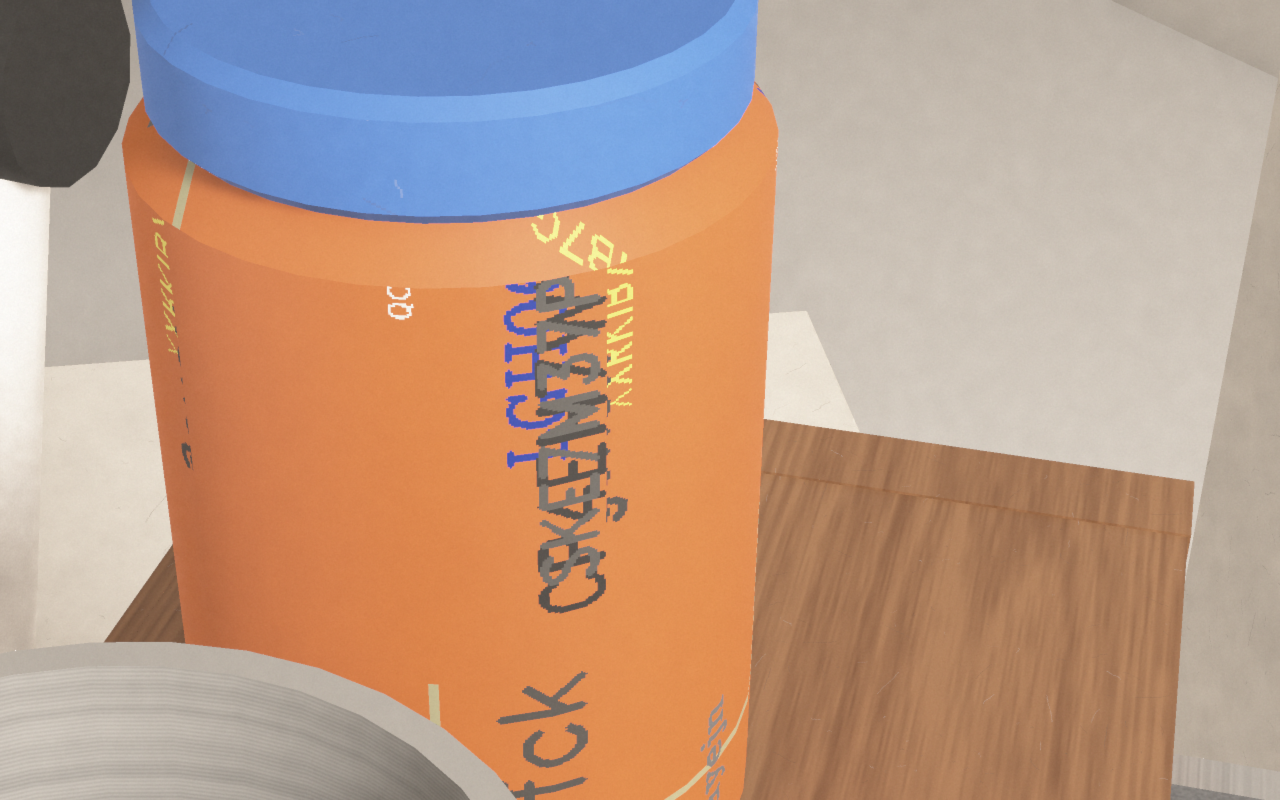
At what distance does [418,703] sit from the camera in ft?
0.884

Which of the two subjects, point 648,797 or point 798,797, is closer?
point 648,797

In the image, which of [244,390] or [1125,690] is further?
[1125,690]

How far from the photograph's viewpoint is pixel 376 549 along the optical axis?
0.257 meters

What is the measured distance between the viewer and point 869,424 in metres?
2.816

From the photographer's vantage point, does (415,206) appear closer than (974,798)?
Yes

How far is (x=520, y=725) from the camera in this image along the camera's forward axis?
272 mm

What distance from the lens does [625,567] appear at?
0.266 meters

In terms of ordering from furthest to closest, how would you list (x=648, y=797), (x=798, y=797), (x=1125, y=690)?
(x=1125, y=690)
(x=798, y=797)
(x=648, y=797)

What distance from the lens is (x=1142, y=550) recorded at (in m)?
0.379

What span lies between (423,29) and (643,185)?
0.030m

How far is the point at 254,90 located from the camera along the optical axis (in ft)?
0.769

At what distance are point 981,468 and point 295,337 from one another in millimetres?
184

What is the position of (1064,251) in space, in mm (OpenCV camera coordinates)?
(609, -213, 3196)

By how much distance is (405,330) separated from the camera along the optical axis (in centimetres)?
24.0

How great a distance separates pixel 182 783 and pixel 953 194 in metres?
3.212

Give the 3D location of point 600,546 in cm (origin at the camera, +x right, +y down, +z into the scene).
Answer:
(-0.5, 1.7, 26.2)

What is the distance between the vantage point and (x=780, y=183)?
132.28 inches

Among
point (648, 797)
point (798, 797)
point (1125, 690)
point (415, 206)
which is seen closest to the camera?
point (415, 206)

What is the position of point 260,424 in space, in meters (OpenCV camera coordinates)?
(-0.043, 0.003, 0.254)

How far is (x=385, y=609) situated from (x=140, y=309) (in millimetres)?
2846

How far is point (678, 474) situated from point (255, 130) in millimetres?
65
